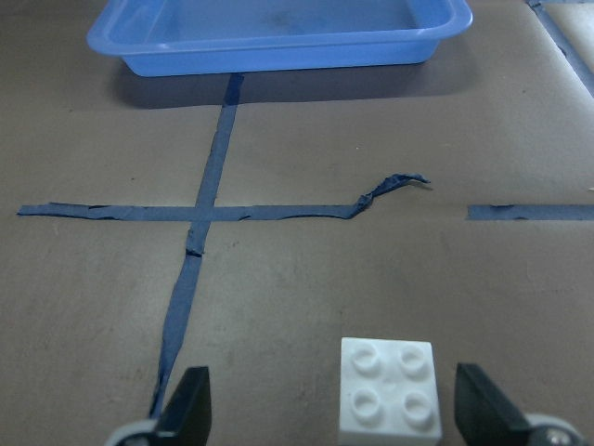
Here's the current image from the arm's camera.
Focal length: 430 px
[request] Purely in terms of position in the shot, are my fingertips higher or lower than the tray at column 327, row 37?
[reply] Lower.
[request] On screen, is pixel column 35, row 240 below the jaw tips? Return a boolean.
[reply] False.
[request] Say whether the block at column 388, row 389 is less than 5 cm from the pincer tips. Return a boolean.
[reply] True
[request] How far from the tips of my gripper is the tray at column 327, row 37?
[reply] 20.7 cm.
